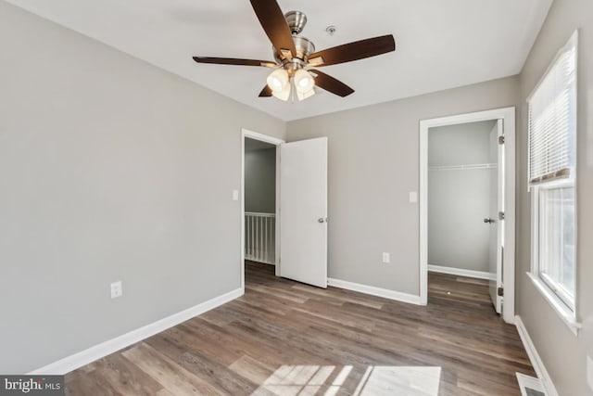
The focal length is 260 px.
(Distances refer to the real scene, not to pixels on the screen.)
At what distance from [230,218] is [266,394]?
6.18ft

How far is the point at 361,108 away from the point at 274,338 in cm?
282

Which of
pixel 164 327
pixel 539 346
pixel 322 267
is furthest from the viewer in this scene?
pixel 322 267

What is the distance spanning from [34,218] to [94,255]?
444 millimetres

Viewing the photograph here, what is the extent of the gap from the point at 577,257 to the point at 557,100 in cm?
93

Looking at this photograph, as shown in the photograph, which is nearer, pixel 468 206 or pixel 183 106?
pixel 183 106

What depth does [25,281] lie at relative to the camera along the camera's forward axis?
5.46ft

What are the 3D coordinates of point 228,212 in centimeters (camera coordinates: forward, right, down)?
(308, -81, 18)

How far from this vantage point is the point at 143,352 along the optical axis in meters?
2.04

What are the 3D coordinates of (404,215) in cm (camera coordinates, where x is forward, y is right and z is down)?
(307, 128, 21)

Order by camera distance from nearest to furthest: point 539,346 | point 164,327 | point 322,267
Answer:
1. point 539,346
2. point 164,327
3. point 322,267

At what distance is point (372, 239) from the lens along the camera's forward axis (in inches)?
130

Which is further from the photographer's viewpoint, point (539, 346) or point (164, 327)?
point (164, 327)

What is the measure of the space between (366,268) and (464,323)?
1.13 m

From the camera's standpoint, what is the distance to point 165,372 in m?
1.82

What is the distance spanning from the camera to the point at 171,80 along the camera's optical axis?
249 cm

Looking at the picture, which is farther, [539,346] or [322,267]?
[322,267]

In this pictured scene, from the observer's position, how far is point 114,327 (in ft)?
6.84

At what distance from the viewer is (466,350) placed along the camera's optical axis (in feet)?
6.81

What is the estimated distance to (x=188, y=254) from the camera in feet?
8.70

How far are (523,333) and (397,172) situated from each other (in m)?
1.86

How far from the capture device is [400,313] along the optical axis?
2734 mm

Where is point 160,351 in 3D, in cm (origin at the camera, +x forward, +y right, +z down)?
(206, -107, 122)
